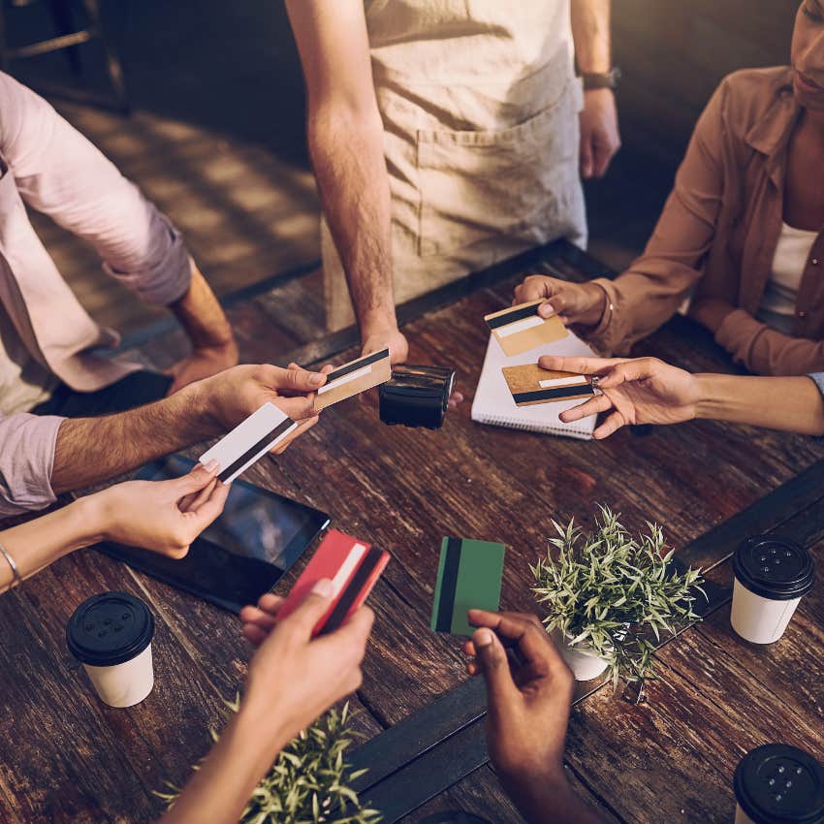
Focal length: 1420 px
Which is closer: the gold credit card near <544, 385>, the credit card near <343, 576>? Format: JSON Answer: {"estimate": "credit card"}
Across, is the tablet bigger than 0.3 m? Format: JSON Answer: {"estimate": false}
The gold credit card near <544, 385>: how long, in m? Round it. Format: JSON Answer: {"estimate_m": 0.1}
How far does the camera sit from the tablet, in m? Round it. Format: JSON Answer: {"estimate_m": 1.4}
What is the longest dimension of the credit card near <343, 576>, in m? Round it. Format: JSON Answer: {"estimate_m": 0.1}
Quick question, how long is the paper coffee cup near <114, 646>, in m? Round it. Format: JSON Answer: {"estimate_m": 0.1}
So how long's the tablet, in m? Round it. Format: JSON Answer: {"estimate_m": 0.2}
